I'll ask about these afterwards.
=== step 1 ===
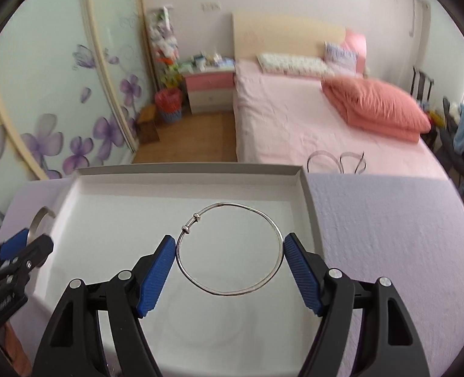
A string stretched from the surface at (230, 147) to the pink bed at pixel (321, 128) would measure 74.3 cm.
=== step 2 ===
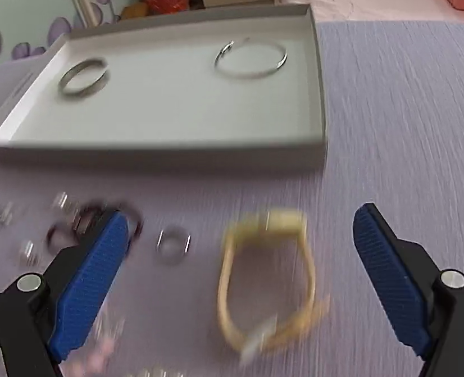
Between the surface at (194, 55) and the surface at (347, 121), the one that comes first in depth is the surface at (347, 121).
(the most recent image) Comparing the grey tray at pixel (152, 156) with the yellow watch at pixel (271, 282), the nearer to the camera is the yellow watch.
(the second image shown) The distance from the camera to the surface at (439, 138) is 23.6 cm.
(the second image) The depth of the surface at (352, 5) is 94.0 cm.
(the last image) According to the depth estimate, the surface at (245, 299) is 19.8 cm from the camera.
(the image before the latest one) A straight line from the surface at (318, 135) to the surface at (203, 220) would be 78.4 cm long.
